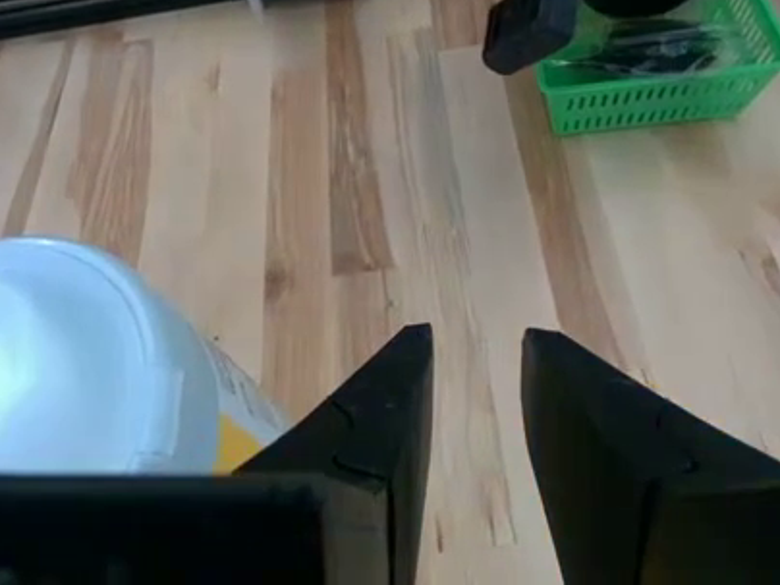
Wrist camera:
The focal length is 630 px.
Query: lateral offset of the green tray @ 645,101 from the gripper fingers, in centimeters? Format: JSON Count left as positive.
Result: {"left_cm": -13.3}
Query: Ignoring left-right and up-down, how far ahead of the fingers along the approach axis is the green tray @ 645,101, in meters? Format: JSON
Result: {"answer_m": 0.307}
